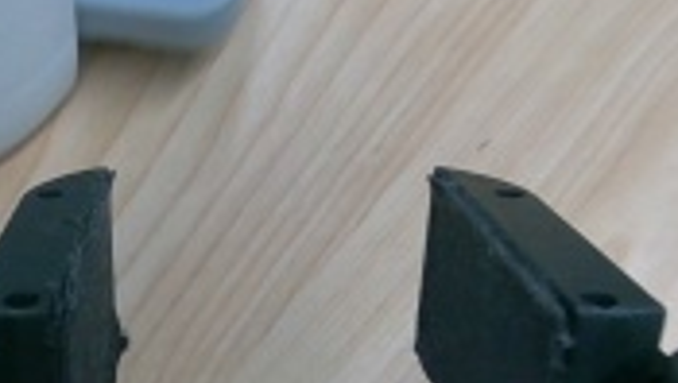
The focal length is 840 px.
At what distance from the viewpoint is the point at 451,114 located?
0.706 ft

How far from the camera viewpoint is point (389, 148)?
0.21 metres

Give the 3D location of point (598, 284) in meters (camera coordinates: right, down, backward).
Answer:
(0.025, 0.009, -0.087)

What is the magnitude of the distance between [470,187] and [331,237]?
8.1cm

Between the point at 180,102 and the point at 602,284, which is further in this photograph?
the point at 180,102

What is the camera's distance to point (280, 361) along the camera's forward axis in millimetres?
174

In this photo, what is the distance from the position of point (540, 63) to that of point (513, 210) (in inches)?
5.19

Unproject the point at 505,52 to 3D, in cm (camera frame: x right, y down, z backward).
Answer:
(4.2, -3.5, -22.9)

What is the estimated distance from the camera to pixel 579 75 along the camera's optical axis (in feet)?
0.75

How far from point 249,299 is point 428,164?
5.6 centimetres

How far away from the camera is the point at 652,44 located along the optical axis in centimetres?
23.9

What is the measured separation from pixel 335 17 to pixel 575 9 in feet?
0.21

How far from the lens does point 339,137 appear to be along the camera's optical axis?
0.675ft

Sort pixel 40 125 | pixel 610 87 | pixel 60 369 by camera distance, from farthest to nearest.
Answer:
pixel 610 87
pixel 40 125
pixel 60 369

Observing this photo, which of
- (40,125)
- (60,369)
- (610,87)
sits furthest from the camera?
(610,87)

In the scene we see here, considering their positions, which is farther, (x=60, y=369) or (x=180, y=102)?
(x=180, y=102)

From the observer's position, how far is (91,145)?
0.19 metres

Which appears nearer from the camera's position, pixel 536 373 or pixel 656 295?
pixel 536 373

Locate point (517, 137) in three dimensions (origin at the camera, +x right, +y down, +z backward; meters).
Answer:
(0.042, -0.013, -0.215)

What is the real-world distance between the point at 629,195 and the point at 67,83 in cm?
13.4

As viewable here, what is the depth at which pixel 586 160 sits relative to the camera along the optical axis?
0.21 m

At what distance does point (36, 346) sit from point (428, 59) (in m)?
0.16

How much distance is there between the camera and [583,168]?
0.700 ft
